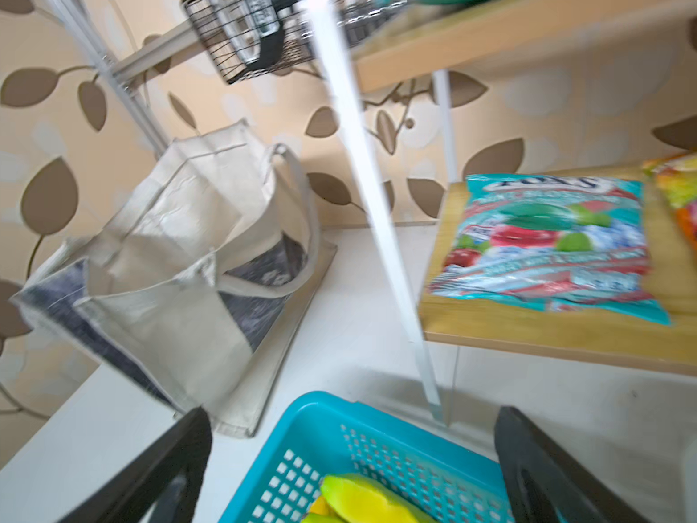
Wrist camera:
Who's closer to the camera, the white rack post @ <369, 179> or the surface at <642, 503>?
The white rack post @ <369, 179>
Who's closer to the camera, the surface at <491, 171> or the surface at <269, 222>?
The surface at <269, 222>
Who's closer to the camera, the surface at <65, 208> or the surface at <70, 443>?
The surface at <70, 443>
